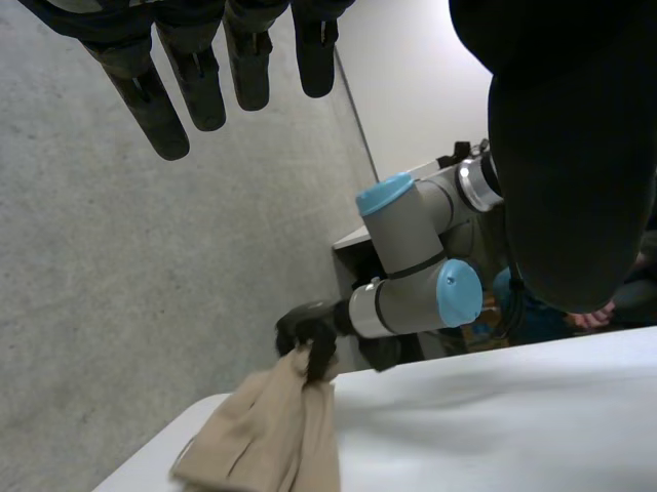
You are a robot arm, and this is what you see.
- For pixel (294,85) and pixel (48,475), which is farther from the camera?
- Pixel (294,85)
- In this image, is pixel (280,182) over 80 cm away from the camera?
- Yes
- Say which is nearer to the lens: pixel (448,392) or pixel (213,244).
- Pixel (448,392)
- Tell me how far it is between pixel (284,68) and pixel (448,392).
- About 167.1 cm
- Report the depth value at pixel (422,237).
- About 43.6 cm
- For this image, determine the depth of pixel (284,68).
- About 182.6 cm
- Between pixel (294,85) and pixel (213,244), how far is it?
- About 111.2 cm
